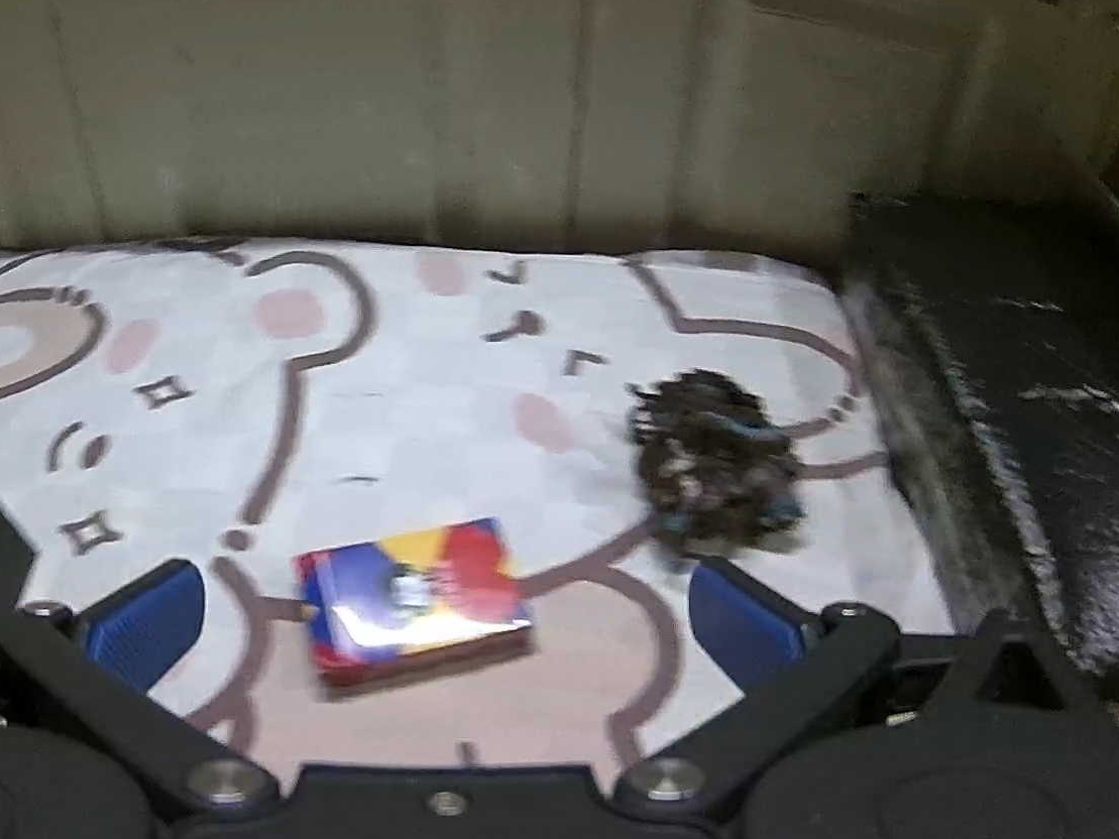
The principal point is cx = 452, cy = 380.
Query: Tell me the coordinates of the colourful card pack in the camera's frame of reference, where the axes are x forward, y right, z down, in cm.
Result: (31.3, -1.2, 9.2)
